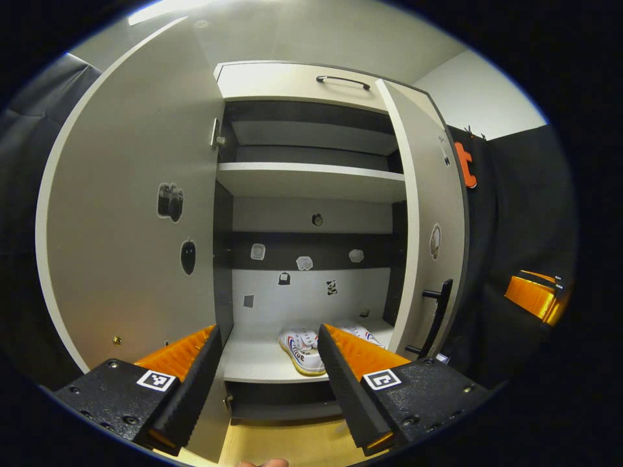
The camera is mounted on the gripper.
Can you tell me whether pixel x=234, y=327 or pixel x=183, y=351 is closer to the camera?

Pixel x=183, y=351

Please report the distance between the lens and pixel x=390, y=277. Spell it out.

Sixty-two centimetres

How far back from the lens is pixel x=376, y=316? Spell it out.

Sixty-three centimetres

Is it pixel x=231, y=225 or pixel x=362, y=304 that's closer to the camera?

Pixel x=231, y=225

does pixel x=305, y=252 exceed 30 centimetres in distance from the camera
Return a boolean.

True

